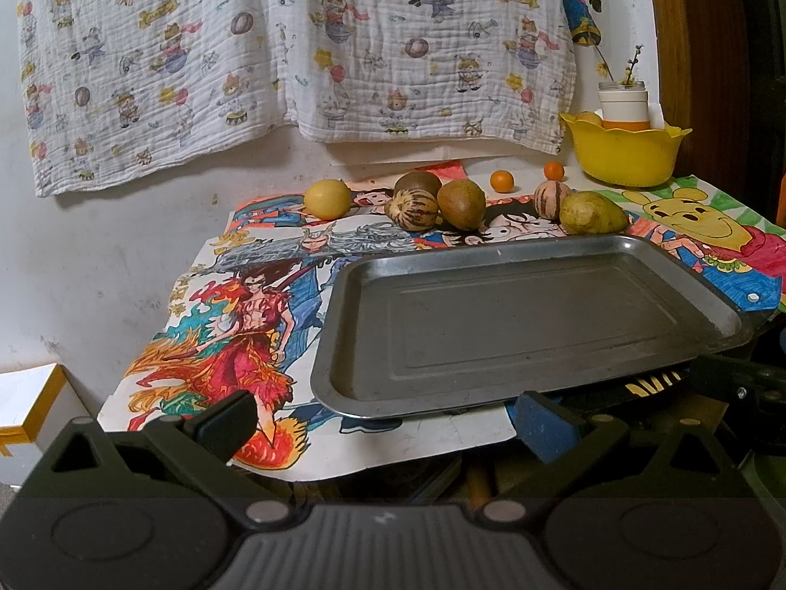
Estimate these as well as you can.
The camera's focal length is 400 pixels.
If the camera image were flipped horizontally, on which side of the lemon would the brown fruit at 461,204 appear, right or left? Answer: left
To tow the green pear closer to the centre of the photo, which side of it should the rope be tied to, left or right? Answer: left
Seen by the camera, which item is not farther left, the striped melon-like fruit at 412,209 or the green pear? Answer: the green pear
